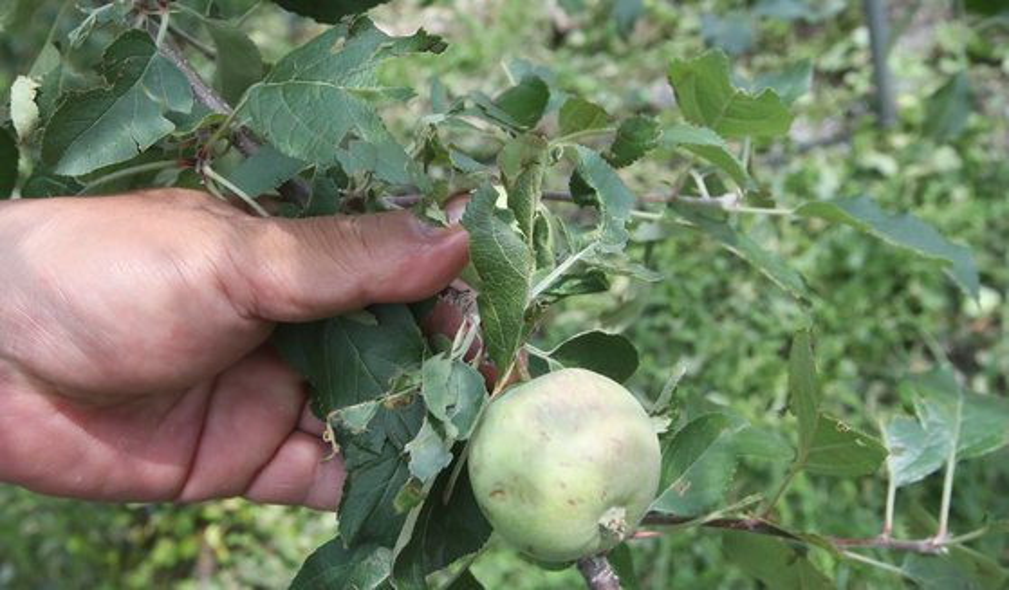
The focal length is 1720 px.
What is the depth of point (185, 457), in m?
0.626
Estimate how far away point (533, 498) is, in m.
0.432
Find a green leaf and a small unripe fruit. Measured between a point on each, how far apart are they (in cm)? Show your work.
Green leaf: pixel (331, 94), depth ≈ 49.7 cm
Small unripe fruit: pixel (565, 464), depth ≈ 43.2 cm
Offset in the image plane ≈ 12.0 cm
Depth offset = 49.7 − 43.2 = 6.5 cm
Distance = √(offset in the image plane² + depth offset²) = √(12.0² + 6.5²) = 13.6 cm
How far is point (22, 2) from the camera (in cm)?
57.9
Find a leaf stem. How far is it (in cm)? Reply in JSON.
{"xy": [129, 174], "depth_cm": 56.9}
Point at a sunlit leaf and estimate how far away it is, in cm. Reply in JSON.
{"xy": [499, 273], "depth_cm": 46.2}
